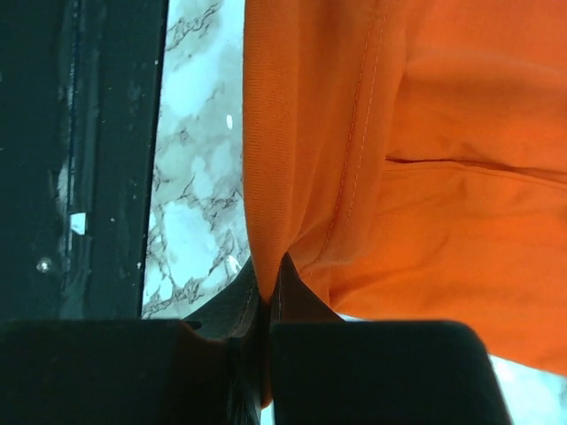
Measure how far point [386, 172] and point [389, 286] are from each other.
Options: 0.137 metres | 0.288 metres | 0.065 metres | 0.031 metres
0.065 metres
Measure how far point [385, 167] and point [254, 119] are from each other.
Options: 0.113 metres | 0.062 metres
0.113 metres
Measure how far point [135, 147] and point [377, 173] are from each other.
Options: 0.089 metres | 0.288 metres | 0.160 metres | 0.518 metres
0.160 metres
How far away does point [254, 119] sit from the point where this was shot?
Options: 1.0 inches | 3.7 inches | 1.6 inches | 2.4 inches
3.7 inches
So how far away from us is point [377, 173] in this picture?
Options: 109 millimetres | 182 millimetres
182 millimetres
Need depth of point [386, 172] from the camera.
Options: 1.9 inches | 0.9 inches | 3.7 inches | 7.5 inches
7.5 inches
